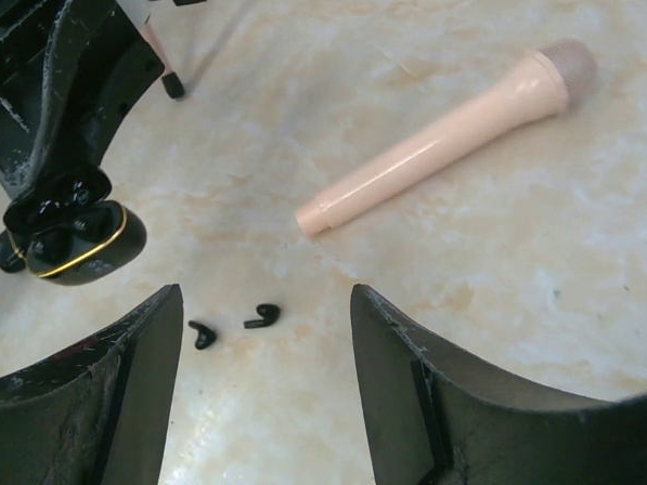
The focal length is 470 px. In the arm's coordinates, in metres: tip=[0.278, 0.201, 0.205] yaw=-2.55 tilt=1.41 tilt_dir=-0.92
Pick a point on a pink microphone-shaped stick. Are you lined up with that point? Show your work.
Pink microphone-shaped stick: at (545, 84)
Spot straight below the gripper: (377, 401)
Error right in the picture ≈ 0.144 m
Error up in the picture ≈ 0.185 m
Picture right, in the arm's axes = (cos(yaw), sin(yaw)) = (cos(-2.55), sin(-2.55)) = (-0.830, -0.558)
Picture up, in the arm's axes = (-sin(yaw), cos(yaw)) = (0.558, -0.830)
Move = error right * picture right + error up * picture up = 0.144 * (-0.830, -0.558) + 0.185 * (0.558, -0.830) = (-0.016, -0.234) m
New position = tip + move = (0.278, 0.201) + (-0.016, -0.234) = (0.262, -0.033) m
Distance to move = sqrt((-0.016)^2 + (-0.234)^2) = 0.235 m
Lined up (within 0.02 m)? 0.235 >= 0.02, so no
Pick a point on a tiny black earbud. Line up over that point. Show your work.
Tiny black earbud: at (268, 311)
Spot straight below the gripper: (377, 401)
Error right in the picture ≈ -0.072 m
Error up in the picture ≈ 0.067 m
Picture right, in the arm's axes = (cos(yaw), sin(yaw)) = (cos(-2.55), sin(-2.55)) = (-0.830, -0.558)
Picture up, in the arm's axes = (-sin(yaw), cos(yaw)) = (0.558, -0.830)
Move = error right * picture right + error up * picture up = -0.072 * (-0.830, -0.558) + 0.067 * (0.558, -0.830) = (0.097, -0.015) m
New position = tip + move = (0.278, 0.201) + (0.097, -0.015) = (0.375, 0.186) m
Distance to move = sqrt(0.097^2 + (-0.015)^2) = 0.098 m
Lined up already (within 0.02 m)? 0.098 >= 0.02, so no
